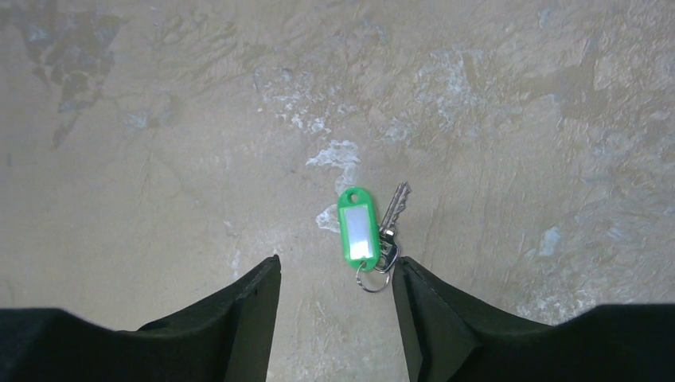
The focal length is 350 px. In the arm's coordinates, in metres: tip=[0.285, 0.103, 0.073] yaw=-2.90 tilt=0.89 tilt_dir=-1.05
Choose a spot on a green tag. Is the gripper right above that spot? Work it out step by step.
Green tag: at (358, 225)
Spot straight below the gripper: (370, 267)
Gap right in the image ~ -0.006 m
Gap up in the image ~ 0.024 m
Image right, in the arm's axes = (cos(yaw), sin(yaw)) = (cos(-2.90), sin(-2.90)) = (-0.971, -0.239)
Image up, in the arm's axes = (-sin(yaw), cos(yaw)) = (0.239, -0.971)
Move = gap right * image right + gap up * image up = -0.006 * (-0.971, -0.239) + 0.024 * (0.239, -0.971) = (0.012, -0.022) m
Target = tip + move = (0.285, 0.103) + (0.012, -0.022) = (0.297, 0.081) m
Distance to move = sqrt(0.012**2 + (-0.022)**2) = 0.025 m
Lined up (within 0.02 m)? 0.025 >= 0.02, so no
